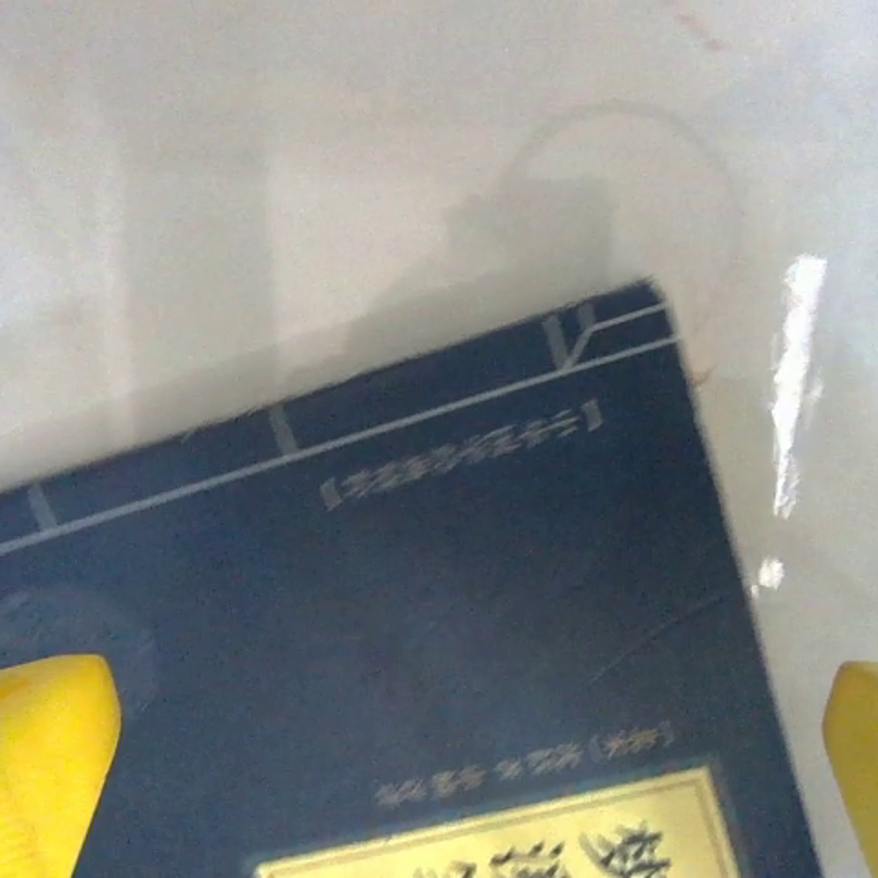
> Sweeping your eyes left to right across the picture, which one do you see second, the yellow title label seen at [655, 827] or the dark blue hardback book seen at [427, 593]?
The yellow title label
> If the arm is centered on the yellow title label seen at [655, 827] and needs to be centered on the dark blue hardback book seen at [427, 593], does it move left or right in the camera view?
Left
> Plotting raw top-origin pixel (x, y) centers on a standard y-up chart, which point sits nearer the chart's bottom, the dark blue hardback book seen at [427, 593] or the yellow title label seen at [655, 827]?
The dark blue hardback book
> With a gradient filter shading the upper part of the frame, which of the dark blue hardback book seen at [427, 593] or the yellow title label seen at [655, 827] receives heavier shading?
The dark blue hardback book
